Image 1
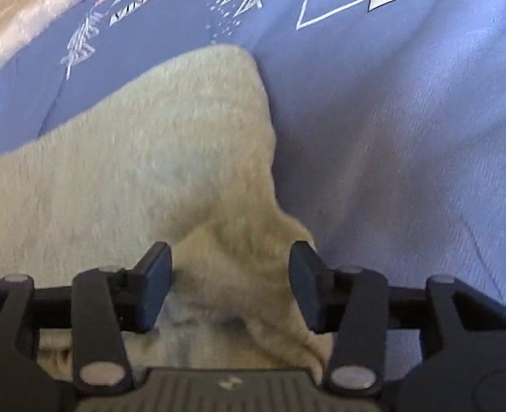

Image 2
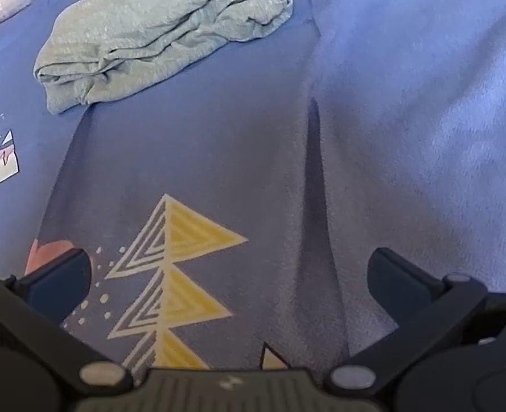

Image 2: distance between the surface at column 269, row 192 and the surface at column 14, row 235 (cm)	24
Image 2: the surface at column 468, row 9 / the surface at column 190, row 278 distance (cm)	28
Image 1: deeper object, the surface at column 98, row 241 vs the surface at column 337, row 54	surface at column 337, row 54
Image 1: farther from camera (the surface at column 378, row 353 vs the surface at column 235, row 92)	surface at column 235, row 92
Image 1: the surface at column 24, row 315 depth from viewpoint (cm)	7
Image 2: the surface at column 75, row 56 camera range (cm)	39
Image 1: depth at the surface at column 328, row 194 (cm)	22
